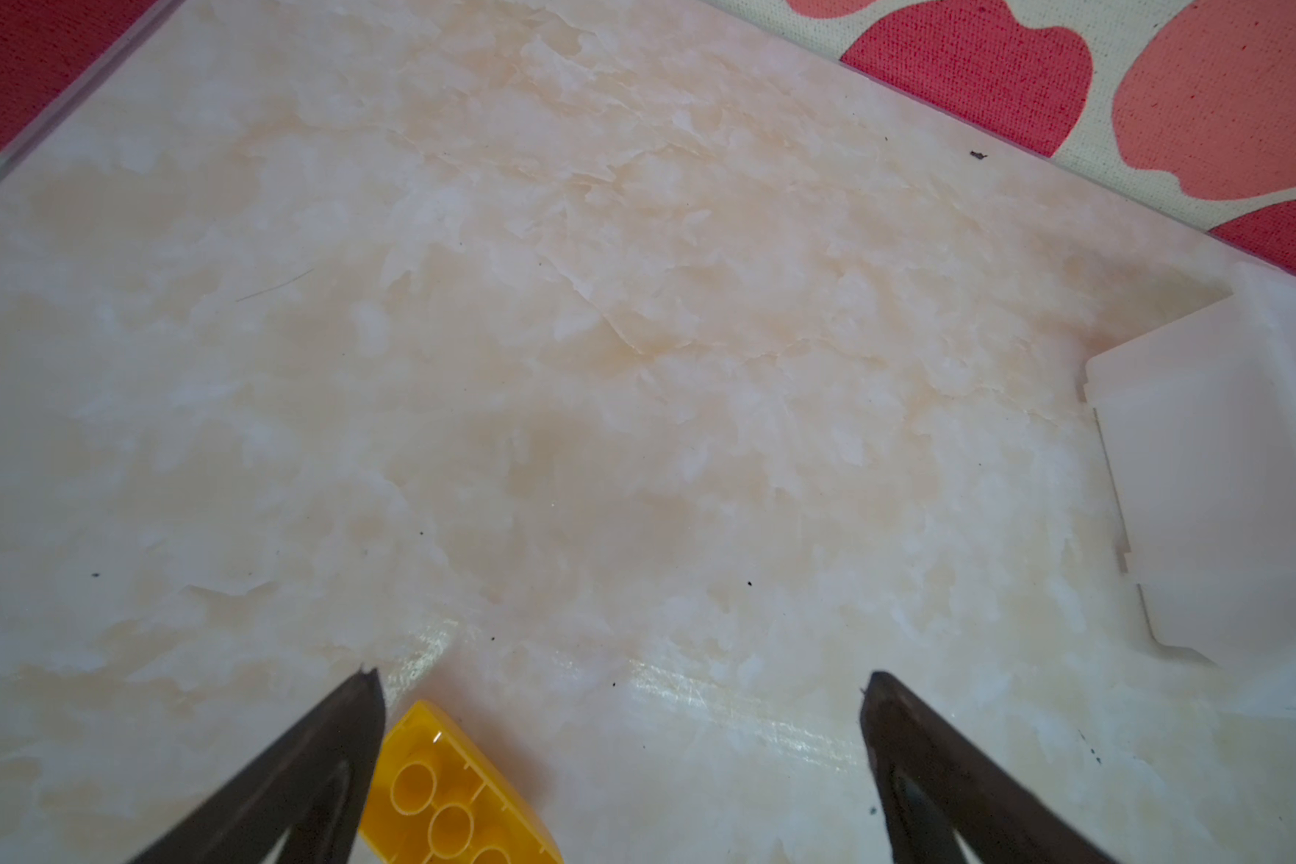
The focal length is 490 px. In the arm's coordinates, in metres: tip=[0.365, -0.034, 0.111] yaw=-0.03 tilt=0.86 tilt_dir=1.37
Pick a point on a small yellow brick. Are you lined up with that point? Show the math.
Small yellow brick: at (452, 798)
Spot straight below the gripper: (565, 664)
Gap right in the image: about -0.035 m
Gap up in the image: about -0.033 m
Image right, in the arm's axes = (cos(yaw), sin(yaw)) = (cos(-0.03), sin(-0.03)) = (1.000, -0.030)
Image up, in the arm's axes = (-sin(yaw), cos(yaw)) = (0.030, 1.000)
Move = gap right * image right + gap up * image up = -0.035 * (1.000, -0.030) + (-0.033) * (0.030, 1.000) = (-0.036, -0.032) m
Target = tip + move = (0.365, -0.034) + (-0.036, -0.032) = (0.329, -0.066) m
Distance to move = sqrt((-0.036)^2 + (-0.032)^2) = 0.048 m
Lined up (within 0.02 m)? 0.048 >= 0.02, so no
